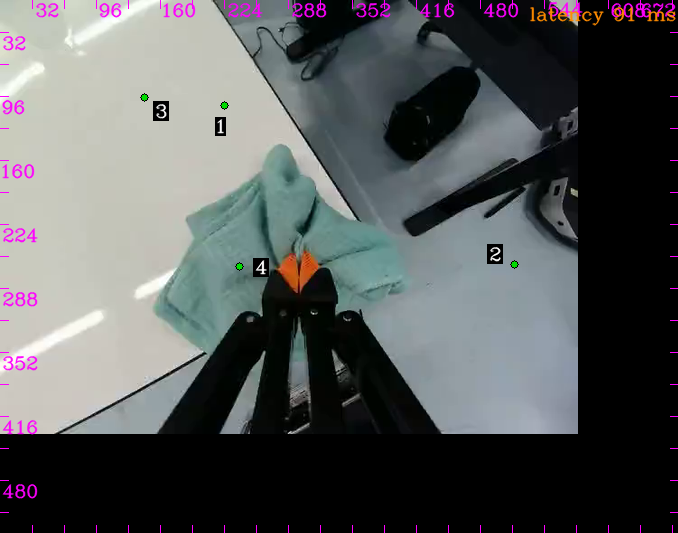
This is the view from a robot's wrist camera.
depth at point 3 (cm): 27
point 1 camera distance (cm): 26
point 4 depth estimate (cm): 18
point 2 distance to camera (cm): 91
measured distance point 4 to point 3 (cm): 25
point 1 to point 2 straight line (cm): 125
